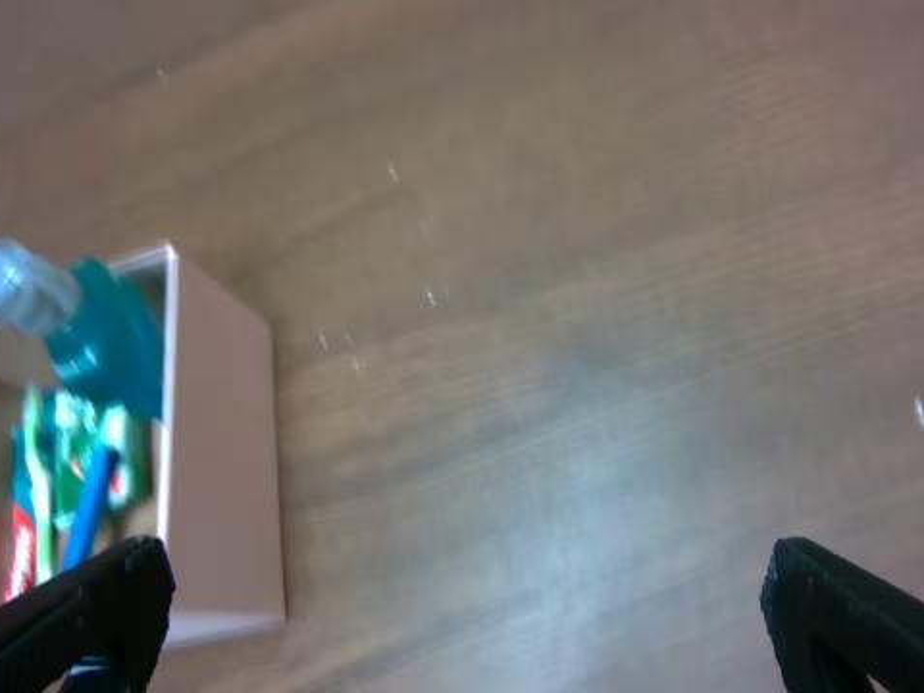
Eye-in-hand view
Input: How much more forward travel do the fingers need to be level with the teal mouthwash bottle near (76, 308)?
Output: about 7.2 in
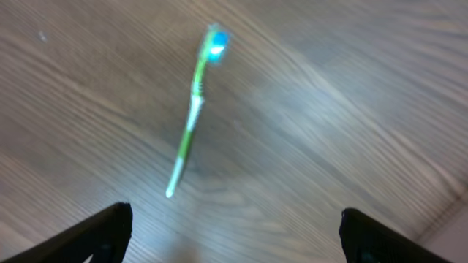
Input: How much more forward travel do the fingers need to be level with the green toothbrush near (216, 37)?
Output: about 7.8 in
